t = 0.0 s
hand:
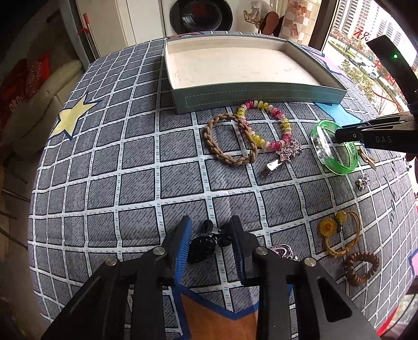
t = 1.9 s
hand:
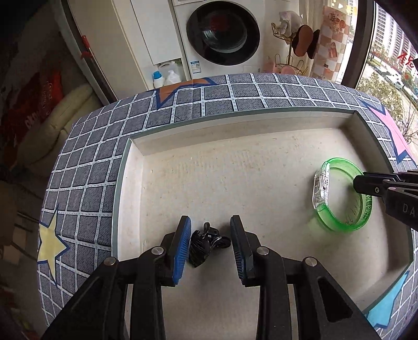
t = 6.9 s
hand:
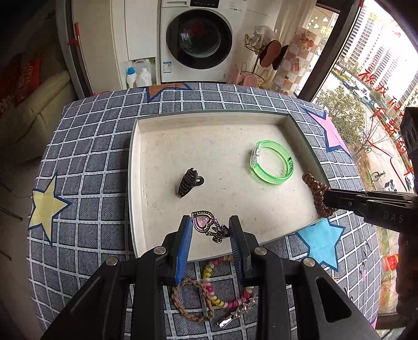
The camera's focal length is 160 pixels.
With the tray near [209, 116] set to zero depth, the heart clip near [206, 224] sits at -13.2 cm.
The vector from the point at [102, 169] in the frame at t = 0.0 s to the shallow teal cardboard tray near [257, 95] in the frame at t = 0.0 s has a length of 19.9 cm.
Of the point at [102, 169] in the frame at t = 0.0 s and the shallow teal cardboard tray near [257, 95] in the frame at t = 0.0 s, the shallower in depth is the point at [102, 169] in the frame at t = 0.0 s.
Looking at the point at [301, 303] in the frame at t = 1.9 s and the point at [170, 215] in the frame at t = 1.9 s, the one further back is the point at [170, 215] in the frame at t = 1.9 s.
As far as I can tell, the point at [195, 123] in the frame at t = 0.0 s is 16.9 cm from the camera.
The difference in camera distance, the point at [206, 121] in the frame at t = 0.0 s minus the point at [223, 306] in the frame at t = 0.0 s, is 7.0 cm.
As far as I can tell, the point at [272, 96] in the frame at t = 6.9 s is 36.2 cm from the camera.
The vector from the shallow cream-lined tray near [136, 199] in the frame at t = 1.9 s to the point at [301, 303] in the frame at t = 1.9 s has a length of 15.7 cm.
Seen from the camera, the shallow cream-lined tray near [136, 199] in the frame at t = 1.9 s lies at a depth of 14.9 cm.
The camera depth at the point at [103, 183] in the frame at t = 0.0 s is 14.2 cm.
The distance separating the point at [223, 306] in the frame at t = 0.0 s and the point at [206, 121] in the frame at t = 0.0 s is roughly 18.0 cm.
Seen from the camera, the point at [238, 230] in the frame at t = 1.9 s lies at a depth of 9.6 cm.
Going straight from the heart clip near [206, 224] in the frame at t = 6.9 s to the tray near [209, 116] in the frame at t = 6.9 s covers 19.3 cm.
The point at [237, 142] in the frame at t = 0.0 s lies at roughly 15.9 cm from the camera.
